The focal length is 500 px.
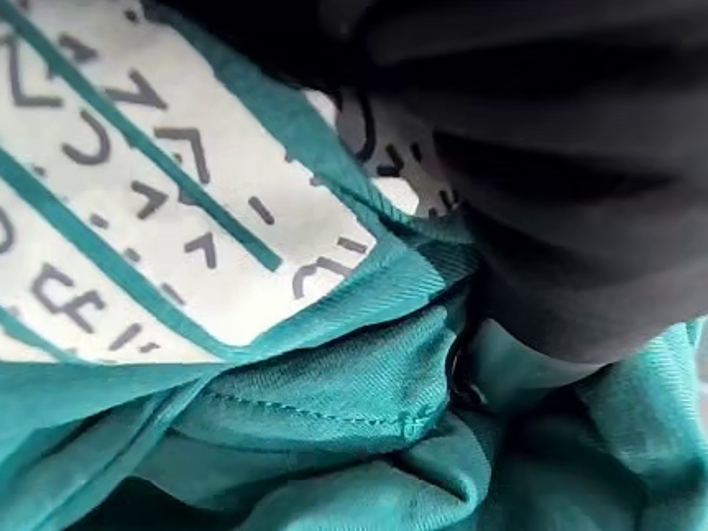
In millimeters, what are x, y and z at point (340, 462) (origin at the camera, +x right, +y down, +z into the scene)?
(-2, 32, 80)

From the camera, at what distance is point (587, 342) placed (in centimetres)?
7.1

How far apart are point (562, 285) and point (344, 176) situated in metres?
0.032

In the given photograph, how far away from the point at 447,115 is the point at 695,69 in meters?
0.026

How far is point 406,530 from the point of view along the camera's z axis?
0.079 meters

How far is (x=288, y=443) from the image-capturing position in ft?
0.256

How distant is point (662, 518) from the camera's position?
0.249 ft

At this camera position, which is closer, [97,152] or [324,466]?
[97,152]

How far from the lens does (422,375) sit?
0.256 feet

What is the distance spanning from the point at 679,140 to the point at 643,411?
48 millimetres

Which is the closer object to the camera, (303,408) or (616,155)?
(616,155)

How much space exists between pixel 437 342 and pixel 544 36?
45mm

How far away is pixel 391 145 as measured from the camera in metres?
0.066

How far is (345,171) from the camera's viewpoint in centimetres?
6.4

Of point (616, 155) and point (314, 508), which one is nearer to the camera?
point (616, 155)

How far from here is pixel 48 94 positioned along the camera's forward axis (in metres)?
0.056

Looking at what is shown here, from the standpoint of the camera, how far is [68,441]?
0.075 m

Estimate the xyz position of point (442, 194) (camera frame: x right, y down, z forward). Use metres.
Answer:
(0.012, -0.010, 0.069)

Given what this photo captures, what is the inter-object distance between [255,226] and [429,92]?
0.088ft

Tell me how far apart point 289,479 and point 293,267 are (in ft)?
0.123

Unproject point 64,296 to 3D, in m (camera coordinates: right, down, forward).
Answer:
(-0.034, 0.004, 0.060)
